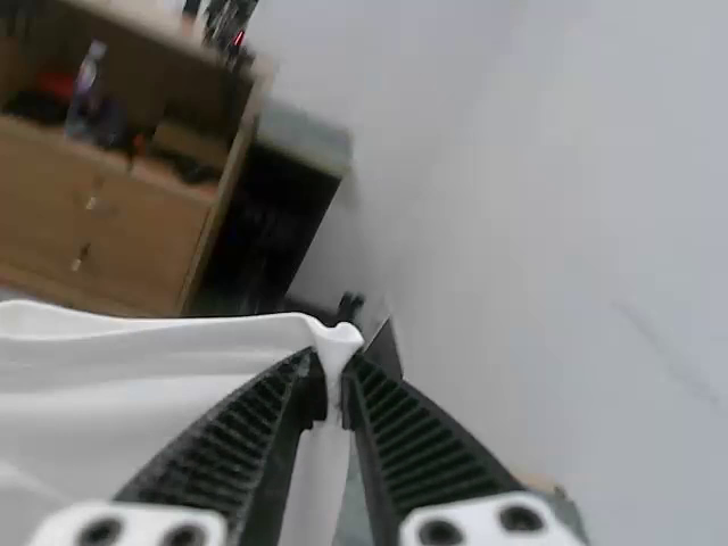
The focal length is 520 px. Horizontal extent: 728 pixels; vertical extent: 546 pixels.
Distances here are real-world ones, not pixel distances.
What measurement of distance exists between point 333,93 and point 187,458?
5.511 feet

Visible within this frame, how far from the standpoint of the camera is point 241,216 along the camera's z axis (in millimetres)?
1574

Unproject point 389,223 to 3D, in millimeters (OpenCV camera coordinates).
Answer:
(115, -155, 1854)

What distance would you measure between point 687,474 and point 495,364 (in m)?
0.482

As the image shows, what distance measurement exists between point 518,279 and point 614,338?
0.325 m

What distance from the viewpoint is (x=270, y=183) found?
1516mm

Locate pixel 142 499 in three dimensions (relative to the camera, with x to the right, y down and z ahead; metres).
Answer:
(-0.031, 0.034, 0.076)

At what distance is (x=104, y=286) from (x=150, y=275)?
0.406ft

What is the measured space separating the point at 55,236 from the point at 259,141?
568 millimetres

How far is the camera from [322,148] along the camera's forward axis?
1.516 m

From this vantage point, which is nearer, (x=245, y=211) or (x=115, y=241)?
(x=115, y=241)

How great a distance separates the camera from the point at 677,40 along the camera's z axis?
866mm

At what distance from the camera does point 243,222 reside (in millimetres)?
1585

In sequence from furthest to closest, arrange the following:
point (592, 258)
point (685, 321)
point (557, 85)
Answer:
point (557, 85) → point (592, 258) → point (685, 321)

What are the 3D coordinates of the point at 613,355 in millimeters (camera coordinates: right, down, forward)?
(389, 135, 788)

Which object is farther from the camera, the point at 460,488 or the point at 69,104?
the point at 69,104

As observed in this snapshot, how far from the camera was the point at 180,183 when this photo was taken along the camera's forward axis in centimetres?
123.8

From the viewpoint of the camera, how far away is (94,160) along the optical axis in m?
1.161

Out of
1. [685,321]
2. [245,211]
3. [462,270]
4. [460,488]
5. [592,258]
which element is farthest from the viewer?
[245,211]

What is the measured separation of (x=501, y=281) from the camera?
46.05 inches

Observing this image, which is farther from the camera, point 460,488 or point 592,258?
point 592,258

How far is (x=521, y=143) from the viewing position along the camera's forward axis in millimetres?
1283
